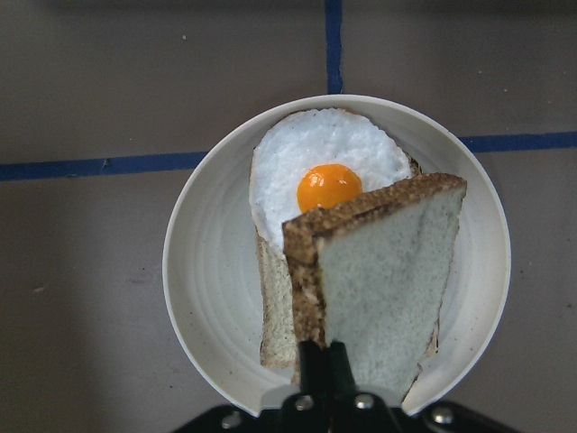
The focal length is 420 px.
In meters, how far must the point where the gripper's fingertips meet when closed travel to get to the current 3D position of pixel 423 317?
0.056

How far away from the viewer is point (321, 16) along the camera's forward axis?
242 mm

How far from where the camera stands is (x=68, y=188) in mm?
252

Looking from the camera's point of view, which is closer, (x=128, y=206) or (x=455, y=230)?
(x=455, y=230)

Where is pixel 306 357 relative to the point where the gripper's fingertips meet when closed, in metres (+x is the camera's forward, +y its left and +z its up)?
(-0.016, 0.006, 0.009)

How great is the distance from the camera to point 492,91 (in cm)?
25.1

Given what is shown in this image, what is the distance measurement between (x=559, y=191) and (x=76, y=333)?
319 mm

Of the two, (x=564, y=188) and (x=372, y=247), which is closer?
(x=372, y=247)

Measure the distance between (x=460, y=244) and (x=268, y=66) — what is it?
156 mm

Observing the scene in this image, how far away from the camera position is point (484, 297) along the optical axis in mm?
248

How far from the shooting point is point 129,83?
0.800 feet

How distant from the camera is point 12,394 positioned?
272mm

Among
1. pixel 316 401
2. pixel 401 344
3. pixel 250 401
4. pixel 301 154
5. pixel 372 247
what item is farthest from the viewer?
pixel 250 401

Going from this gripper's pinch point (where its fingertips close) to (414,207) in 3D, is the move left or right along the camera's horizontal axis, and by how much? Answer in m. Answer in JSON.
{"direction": "right", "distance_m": 0.037}

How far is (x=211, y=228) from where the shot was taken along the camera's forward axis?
247 millimetres

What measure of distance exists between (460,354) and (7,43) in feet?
1.055

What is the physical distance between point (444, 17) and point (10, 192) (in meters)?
0.277

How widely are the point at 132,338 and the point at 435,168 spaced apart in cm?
21.5

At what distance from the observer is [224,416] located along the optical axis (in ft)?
0.342

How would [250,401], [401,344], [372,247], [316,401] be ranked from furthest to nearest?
[250,401] → [401,344] → [372,247] → [316,401]

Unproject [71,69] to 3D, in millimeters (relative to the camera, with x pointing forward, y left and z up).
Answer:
(242, 126, 85)

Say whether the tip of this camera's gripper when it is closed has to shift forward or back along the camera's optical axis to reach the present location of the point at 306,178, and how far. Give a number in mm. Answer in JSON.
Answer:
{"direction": "forward", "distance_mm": 65}

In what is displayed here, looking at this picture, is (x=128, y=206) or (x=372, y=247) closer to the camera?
(x=372, y=247)

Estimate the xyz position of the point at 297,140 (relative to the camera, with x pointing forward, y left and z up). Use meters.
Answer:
(0.226, -0.004, 0.041)

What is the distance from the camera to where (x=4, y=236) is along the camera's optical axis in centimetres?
25.6

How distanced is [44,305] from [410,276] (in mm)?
226

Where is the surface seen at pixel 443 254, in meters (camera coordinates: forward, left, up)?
(0.186, -0.068, -0.017)
